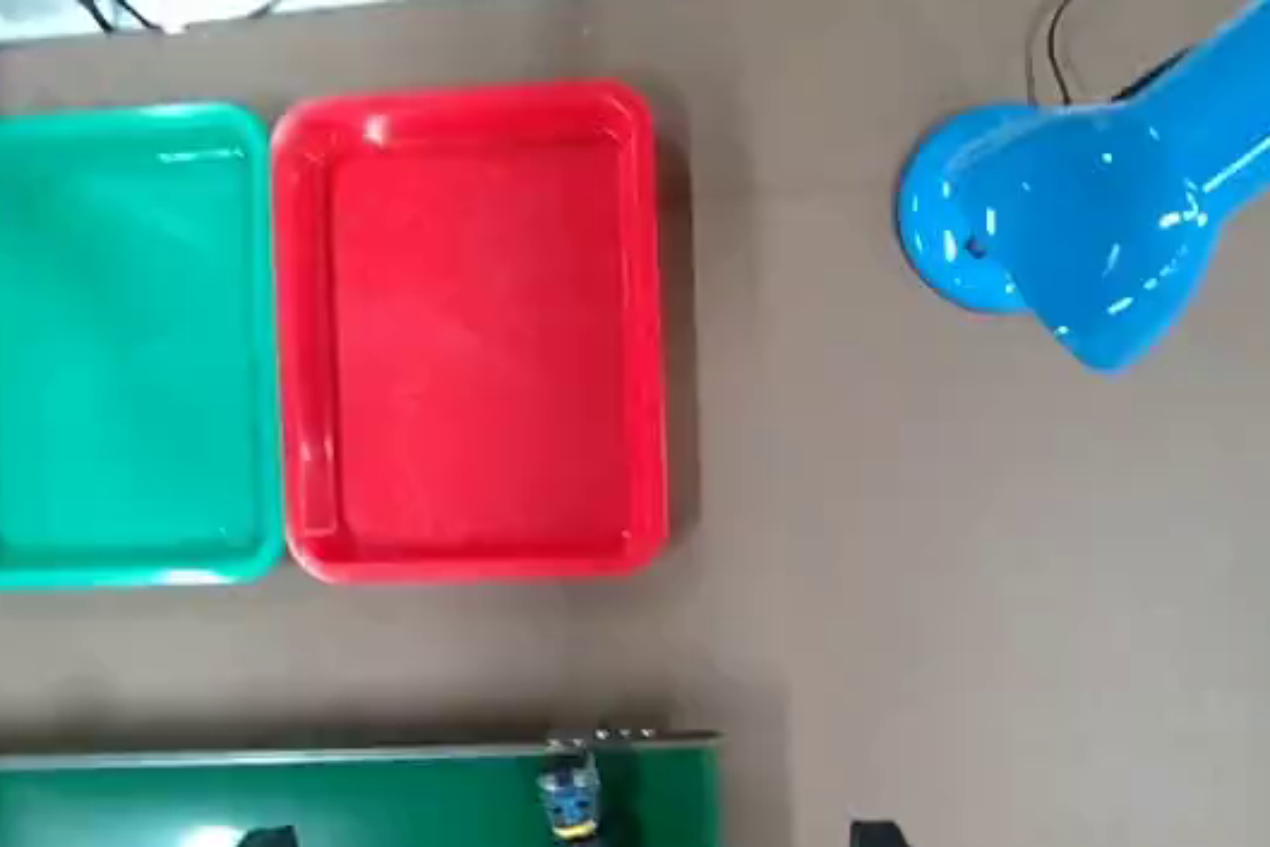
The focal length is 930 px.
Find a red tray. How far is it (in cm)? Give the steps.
Position in the image: (469, 233)
Opposite edges: (461, 92), (480, 577)
Span in the image = sqrt((480 - 461)^2 + (577 - 92)^2) = 485 px
Actual span ≈ 32.8 cm
Distance from the camera = focal length * actual span / span in the image = 930 * 32.8 / 485 = 62.9 cm
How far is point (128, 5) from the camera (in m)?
0.673
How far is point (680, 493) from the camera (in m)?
0.651
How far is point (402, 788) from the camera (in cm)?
59.7
